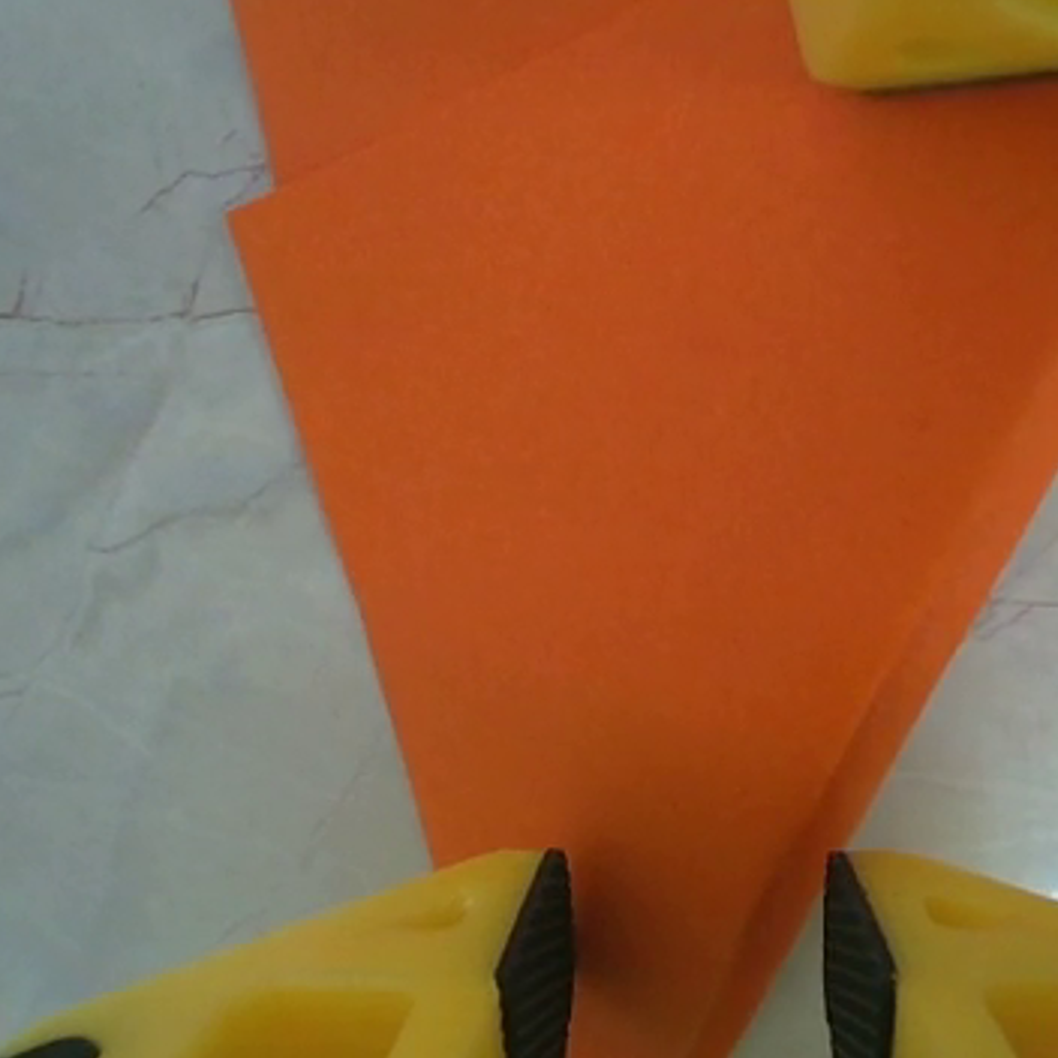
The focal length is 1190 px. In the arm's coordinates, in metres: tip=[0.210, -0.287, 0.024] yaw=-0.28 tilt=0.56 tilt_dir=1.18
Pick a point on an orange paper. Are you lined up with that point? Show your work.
Orange paper: at (692, 359)
Spot straight below the gripper: (692, 900)
Gap right in the image ≈ 0.000 m
Gap up in the image ≈ 0.044 m
Image right, in the arm's axes = (cos(yaw), sin(yaw)) = (cos(-0.28), sin(-0.28)) = (0.961, -0.276)
Image up, in the arm's axes = (-sin(yaw), cos(yaw)) = (0.276, 0.961)
Move = gap right × image right + gap up × image up = 0.000 × (0.961, -0.276) + 0.044 × (0.276, 0.961) = (0.012, 0.042) m
New position = tip + move = (0.210, -0.287) + (0.012, 0.042) = (0.222, -0.245) m
Distance to move = √(0.012² + 0.042²) = 0.044 m
Lined up (within 0.02 m)? 0.044 ≥ 0.02, so no
